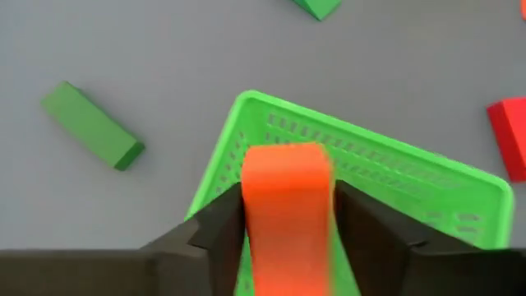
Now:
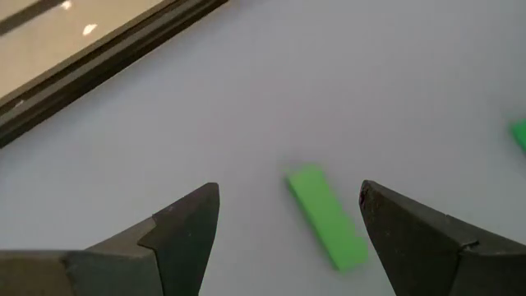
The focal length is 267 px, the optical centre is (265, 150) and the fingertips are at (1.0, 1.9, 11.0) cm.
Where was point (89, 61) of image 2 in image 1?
out of view
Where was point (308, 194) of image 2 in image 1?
[62, 112]
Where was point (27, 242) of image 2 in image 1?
out of view
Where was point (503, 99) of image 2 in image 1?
out of view
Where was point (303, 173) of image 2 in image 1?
[57, 93]
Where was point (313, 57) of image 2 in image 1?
out of view
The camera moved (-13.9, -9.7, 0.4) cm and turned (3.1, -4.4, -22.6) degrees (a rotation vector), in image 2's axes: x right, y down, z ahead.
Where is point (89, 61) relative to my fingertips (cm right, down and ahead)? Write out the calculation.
Match in image 1: out of view, so can't triangulate
Depth by eye ≈ 20.0 cm
Right of the camera ≈ -13.3 cm
Down from the camera ≈ -6.8 cm
From the fingertips = (right, down, depth) - fingertips = (-13.3, -6.8, 20.0) - (1.0, 1.9, 11.0) = (-14.3, -8.7, 9.0) cm
Between the fingers? no
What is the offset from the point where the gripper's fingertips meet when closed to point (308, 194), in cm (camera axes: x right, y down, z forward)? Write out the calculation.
Match in image 1: (62, 112)
Lens distortion: small
Without the rotation = (62, 112) rotated by (-3.1, 4.4, 22.6) degrees = (120, 61)
Disparity in x = 120 - 308 = -188 px
Pixels from centre = 120 - 265 = -145 px
Depth = (focal length · move right - pixels from centre · move ahead) / disparity = (267 · (-13.9) - (-145) · 0.4) / (-188) = (-3711.3 - (-58)) / (-188) = -3653.3 / (-188) = 19.4 cm
Right of the camera = (x - centre x) · depth / focal length = (308 - 265) · 19.4 / 267 = 3.1 cm
Down from the camera = (y - centre y) · depth / focal length = (194 - 150) · 19.4 / 267 = 3.2 cm
From the fingertips = (right, down, depth) - fingertips = (3.1, 3.2, 19.4) - (1.0, 1.9, 11.0) = (2.1, 1.3, 8.4) cm
Between the fingers? no
